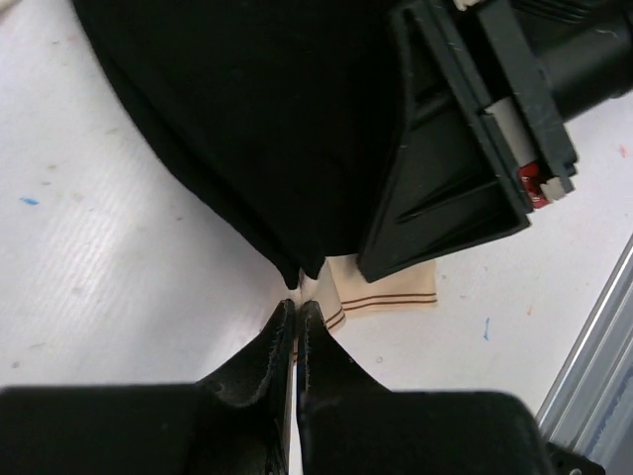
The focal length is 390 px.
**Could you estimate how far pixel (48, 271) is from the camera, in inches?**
Approximately 6.9 inches

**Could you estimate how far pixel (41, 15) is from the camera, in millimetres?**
Approximately 160 millimetres

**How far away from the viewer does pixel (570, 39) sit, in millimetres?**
Approximately 133 millimetres

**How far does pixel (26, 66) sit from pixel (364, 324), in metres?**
Approximately 0.206 metres

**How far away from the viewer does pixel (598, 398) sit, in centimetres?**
Approximately 30.0 centimetres

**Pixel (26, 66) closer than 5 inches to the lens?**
No

